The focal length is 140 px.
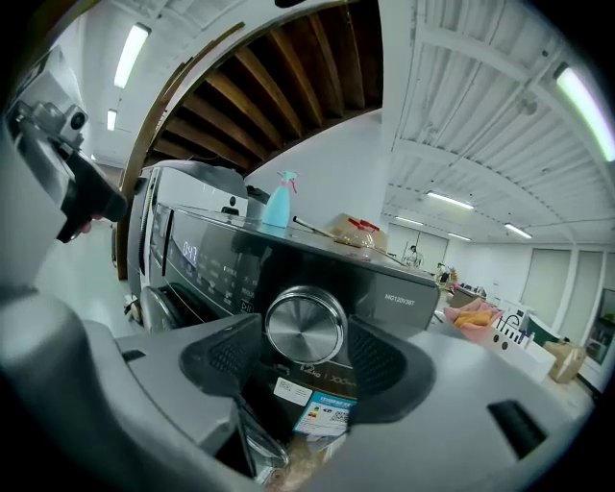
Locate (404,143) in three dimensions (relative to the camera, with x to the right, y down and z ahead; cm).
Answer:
(158.1, -163.7, 183.4)

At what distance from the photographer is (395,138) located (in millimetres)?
1607

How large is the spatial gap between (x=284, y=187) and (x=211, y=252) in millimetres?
363

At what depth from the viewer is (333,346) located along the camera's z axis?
82 millimetres

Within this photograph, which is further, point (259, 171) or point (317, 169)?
point (259, 171)

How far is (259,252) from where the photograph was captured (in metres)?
0.110

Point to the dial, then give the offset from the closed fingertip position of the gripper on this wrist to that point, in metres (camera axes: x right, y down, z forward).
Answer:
(305,324), offset (0.005, 0.001, -0.020)

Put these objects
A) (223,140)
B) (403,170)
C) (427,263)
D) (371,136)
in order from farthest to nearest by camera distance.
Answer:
(427,263), (403,170), (371,136), (223,140)

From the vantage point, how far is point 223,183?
635 mm

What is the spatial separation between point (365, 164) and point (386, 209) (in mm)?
4419

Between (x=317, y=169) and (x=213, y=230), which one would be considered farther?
(x=317, y=169)

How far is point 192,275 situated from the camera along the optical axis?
0.125 m

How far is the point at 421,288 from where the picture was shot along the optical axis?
0.087 meters

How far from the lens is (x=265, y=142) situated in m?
1.549

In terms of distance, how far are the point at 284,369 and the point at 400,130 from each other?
239.3 cm

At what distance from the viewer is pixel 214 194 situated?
1.943 feet

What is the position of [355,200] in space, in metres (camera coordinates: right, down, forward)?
(0.539, -0.488, 1.588)

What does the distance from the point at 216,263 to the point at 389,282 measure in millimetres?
146
